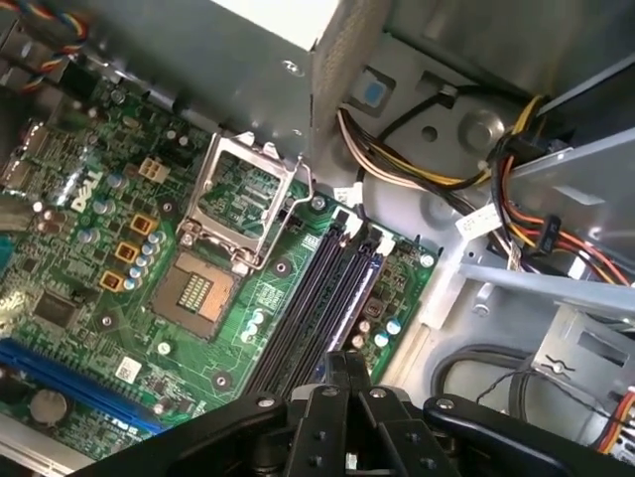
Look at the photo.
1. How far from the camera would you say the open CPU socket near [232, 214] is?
Approximately 22.7 centimeters.
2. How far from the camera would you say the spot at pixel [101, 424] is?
Approximately 22.5 centimeters.
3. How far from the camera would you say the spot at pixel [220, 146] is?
Approximately 20.5 centimeters.
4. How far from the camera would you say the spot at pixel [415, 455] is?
Approximately 7.9 centimeters.
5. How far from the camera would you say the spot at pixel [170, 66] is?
Approximately 16.3 centimeters.
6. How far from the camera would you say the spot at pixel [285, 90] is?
Approximately 12.0 centimeters.
